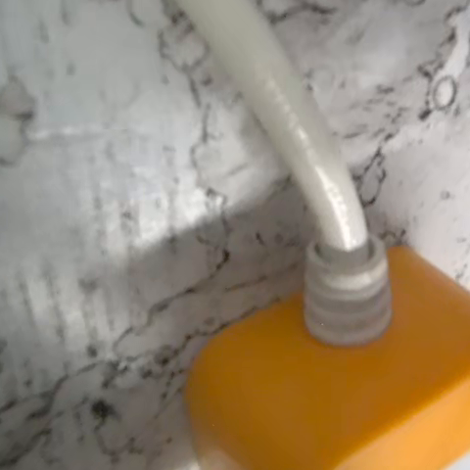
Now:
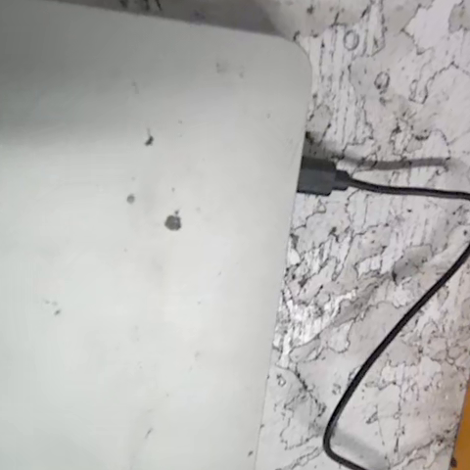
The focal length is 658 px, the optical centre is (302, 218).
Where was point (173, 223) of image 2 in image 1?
out of view
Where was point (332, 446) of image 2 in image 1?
out of view
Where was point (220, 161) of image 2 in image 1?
out of view
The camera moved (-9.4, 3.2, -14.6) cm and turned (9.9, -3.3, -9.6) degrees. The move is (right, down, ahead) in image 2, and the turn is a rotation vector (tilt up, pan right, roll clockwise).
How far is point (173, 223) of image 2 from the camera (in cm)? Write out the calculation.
Match in image 1: out of view, so can't triangulate
Estimated depth ≈ 16.1 cm
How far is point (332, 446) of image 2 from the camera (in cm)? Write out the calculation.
Match in image 1: out of view, so can't triangulate
Estimated depth ≈ 22.9 cm
